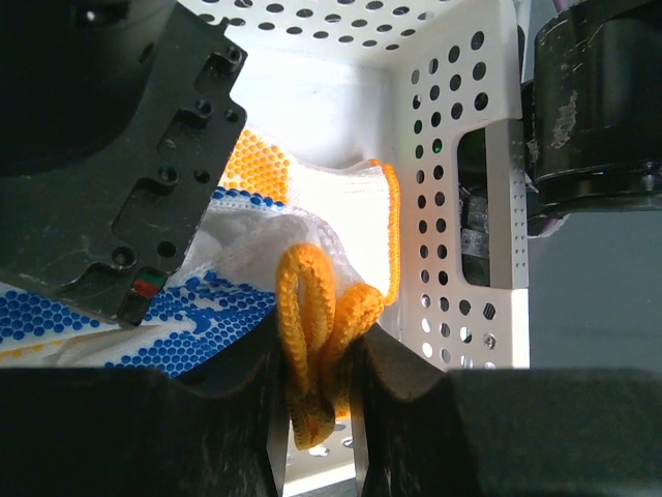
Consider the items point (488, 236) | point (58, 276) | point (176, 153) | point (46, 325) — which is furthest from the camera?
point (488, 236)

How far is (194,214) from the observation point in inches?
3.72

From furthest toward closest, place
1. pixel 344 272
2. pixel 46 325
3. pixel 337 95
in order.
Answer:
pixel 337 95 → pixel 46 325 → pixel 344 272

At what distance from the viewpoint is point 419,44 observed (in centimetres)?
22.3

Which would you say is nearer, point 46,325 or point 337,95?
point 46,325

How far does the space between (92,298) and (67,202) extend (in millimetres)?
19

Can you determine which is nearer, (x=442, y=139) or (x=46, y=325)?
(x=46, y=325)

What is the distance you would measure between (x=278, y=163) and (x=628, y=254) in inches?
12.97

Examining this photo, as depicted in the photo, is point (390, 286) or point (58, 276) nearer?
point (58, 276)

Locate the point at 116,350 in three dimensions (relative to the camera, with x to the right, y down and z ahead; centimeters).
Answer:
(-8.9, 4.2, 17.4)

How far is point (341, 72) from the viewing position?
0.791 feet

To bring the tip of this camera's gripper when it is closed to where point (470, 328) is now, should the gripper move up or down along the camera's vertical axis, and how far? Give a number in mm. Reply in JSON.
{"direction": "down", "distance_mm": 22}

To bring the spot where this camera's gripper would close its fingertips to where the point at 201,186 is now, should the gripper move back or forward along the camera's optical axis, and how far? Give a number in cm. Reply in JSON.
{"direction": "back", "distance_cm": 5.3}

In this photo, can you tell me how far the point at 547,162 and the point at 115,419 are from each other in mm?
189

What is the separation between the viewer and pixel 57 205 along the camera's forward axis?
0.072 meters

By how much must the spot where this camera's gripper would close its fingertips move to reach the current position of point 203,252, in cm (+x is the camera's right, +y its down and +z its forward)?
(-4.9, -1.9, 1.9)

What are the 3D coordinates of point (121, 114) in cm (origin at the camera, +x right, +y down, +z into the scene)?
(-3.7, -2.5, 7.4)

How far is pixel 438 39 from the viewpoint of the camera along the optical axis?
215 mm

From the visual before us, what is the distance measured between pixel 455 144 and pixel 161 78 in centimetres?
16.5

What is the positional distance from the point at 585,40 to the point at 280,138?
146 millimetres

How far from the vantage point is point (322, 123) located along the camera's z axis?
0.238m

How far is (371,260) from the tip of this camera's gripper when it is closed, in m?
0.081

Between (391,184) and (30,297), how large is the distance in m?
0.175

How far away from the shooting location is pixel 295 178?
20.7 centimetres

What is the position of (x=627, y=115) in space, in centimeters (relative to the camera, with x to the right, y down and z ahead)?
(11.3, -5.1, 14.9)

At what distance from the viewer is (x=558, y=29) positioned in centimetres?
16.7

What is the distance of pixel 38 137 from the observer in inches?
2.56
